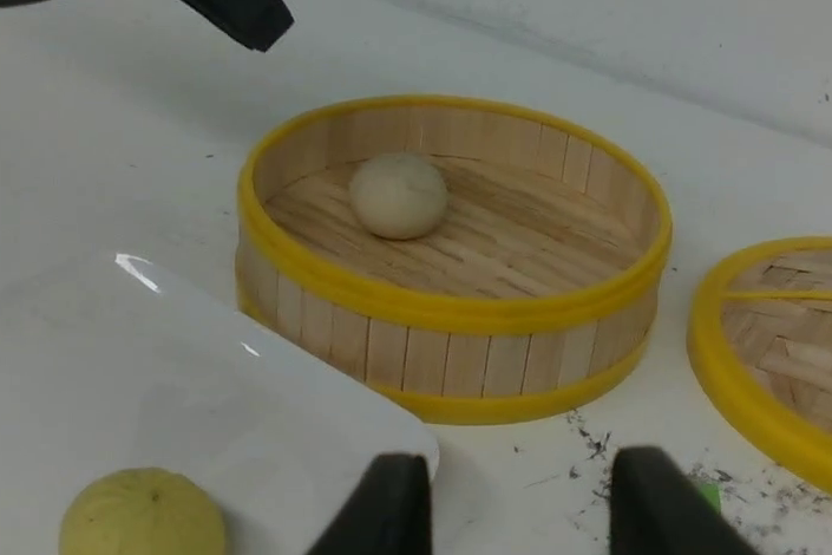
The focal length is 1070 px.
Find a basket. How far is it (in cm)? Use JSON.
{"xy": [483, 318], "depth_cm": 45.8}
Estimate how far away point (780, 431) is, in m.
0.483
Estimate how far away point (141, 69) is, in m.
0.790
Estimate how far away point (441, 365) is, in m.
0.470
